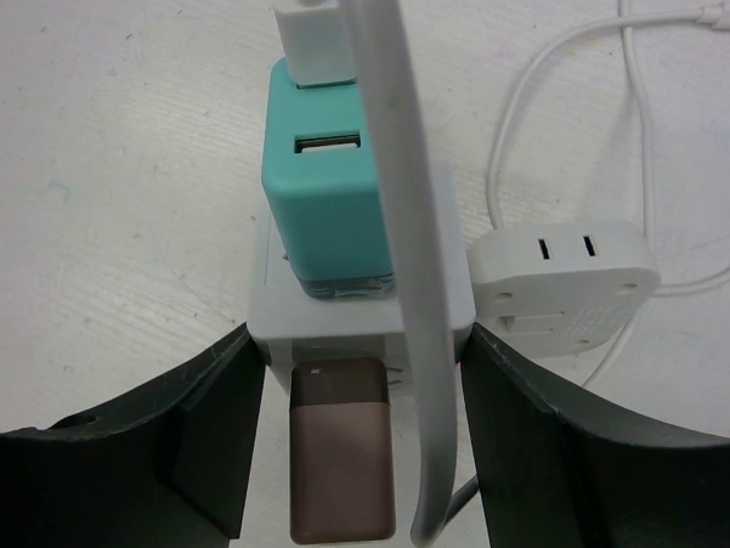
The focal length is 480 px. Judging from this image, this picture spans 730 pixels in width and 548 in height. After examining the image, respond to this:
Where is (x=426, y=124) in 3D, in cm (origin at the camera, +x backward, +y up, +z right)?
(-21.5, 6.7, 2.8)

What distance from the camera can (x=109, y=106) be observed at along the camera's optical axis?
228 millimetres

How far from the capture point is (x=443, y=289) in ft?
0.39

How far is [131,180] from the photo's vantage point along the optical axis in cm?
22.6

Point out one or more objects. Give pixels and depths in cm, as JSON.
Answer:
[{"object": "teal charger block", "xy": [328, 208], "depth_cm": 10.7}, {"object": "white cube-shaped socket", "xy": [334, 323], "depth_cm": 13.1}]

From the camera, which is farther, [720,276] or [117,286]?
[117,286]

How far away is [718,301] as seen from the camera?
20.3 centimetres

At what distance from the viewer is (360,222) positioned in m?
0.11

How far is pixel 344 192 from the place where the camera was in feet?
0.34

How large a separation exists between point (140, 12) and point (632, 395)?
0.29 m

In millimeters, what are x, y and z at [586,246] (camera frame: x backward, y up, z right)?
(-135, 8, 63)

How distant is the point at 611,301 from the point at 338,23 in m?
0.11

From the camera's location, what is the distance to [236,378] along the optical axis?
114mm

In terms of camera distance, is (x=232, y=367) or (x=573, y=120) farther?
(x=573, y=120)

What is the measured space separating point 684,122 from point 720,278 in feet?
0.23

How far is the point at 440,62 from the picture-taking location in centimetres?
21.4

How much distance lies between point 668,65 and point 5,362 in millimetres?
337

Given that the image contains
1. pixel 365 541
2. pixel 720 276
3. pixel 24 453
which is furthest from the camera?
pixel 720 276
